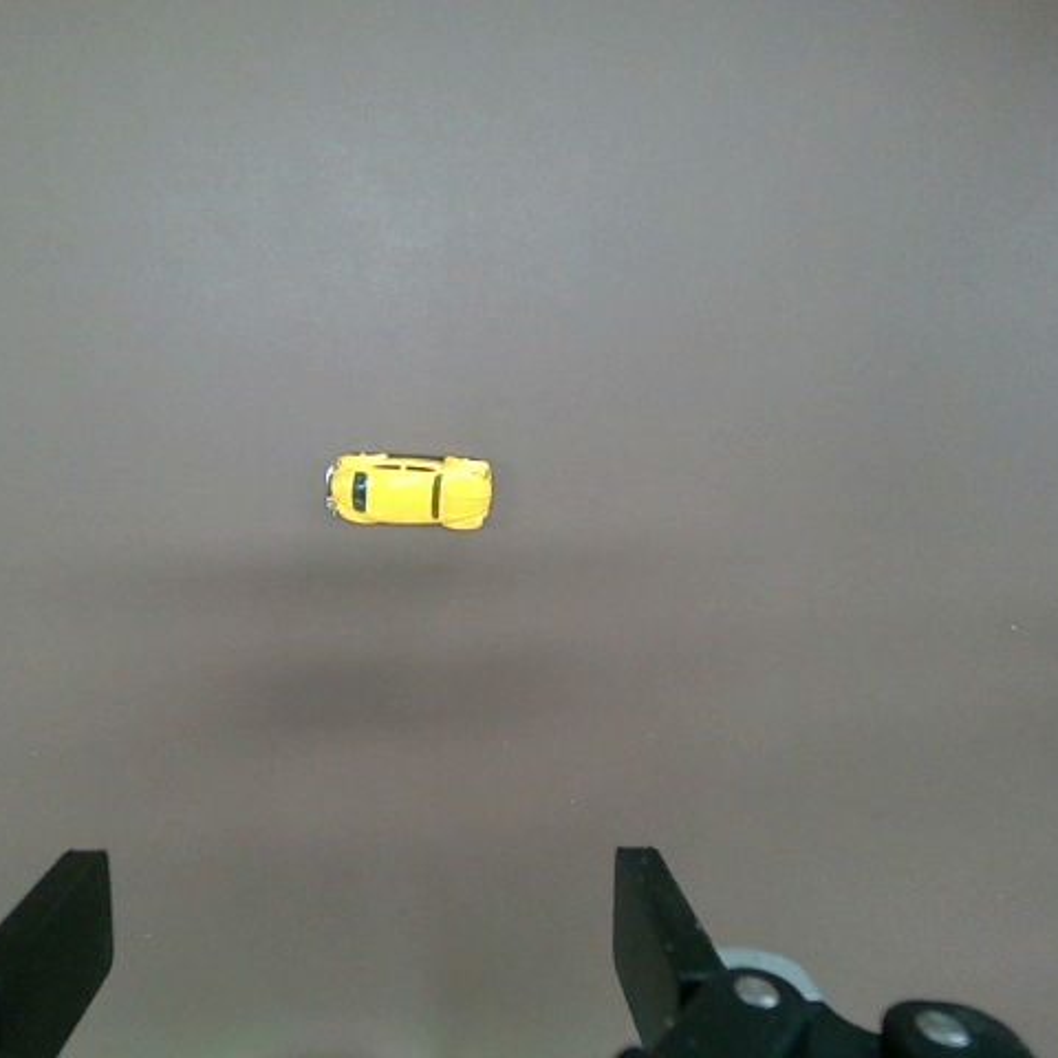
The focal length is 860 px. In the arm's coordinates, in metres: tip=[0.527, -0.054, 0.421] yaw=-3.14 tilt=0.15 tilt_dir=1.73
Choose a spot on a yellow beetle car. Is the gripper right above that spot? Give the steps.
Yellow beetle car: pixel (371, 486)
Going straight down, the gripper lands at: (387, 492)
Gap right in the image ≈ -0.010 m
Gap up in the image ≈ 0.004 m
Image right, in the arm's axes = (cos(yaw), sin(yaw)) = (cos(-3.14), sin(-3.14)) = (-1.000, -0.002)
Image up, in the arm's axes = (-sin(yaw), cos(yaw)) = (0.002, -1.000)
Move = gap right * image right + gap up * image up = -0.010 * (-1.000, -0.002) + 0.004 * (0.002, -1.000) = (0.010, -0.004) m
New position = tip + move = (0.527, -0.054) + (0.010, -0.004) = (0.537, -0.058) m
Distance to move = sqrt(0.010^2 + (-0.004)^2) = 0.011 m
Lined up (within 0.02 m)? 0.011 < 0.02, so yes
